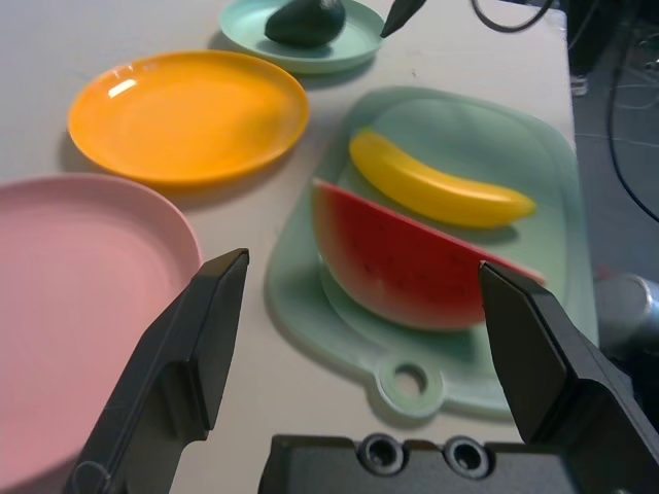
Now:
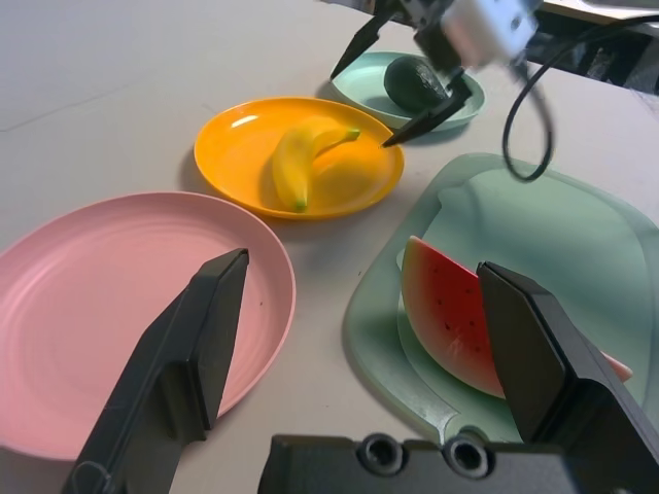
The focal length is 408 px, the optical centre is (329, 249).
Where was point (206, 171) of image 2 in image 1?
[86, 148]
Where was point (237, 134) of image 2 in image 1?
[117, 103]
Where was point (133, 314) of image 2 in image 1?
[21, 322]
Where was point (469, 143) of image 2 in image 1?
[376, 77]
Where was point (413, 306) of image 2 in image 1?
[331, 254]
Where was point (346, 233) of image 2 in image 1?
[256, 190]
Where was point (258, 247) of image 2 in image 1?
[160, 223]
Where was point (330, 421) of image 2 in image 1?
[261, 390]
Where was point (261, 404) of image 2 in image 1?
hidden
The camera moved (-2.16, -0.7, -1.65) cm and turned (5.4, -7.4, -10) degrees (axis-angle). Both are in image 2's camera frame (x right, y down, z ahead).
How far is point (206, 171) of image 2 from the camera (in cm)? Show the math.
Same point in image 1: (86, 148)
Lens distortion: small
Corrected for the turn = (86, 148) rotated by (-5.4, 7.4, 10) degrees = (173, 160)
Disparity in x = 173 − 206 = -33 px
Pixels from centre = 173 − 329 = -156 px
Depth = (focal length × move right − pixels from centre × move ahead) ÷ disparity = (408 × (-2.16) − (-156) × (-1.65)) ÷ (-33) = (-881.28 − 257.4) ÷ (-33) = -1138.68 ÷ (-33) = 34.5 cm
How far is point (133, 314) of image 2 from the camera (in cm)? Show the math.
Same point in image 1: (21, 322)
Lens distortion: small
Corrected for the turn = (21, 322) rotated by (-5.4, 7.4, 10) degrees = (83, 307)
Disparity in x = 83 − 133 = -50 px
Pixels from centre = 83 − 329 = -246 px
Depth = (focal length × move right − pixels from centre × move ahead) ÷ disparity = (408 × (-2.16) − (-246) × (-1.65)) ÷ (-50) = (-881.28 − 405.9) ÷ (-50) = -1287.18 ÷ (-50) = 25.7 cm
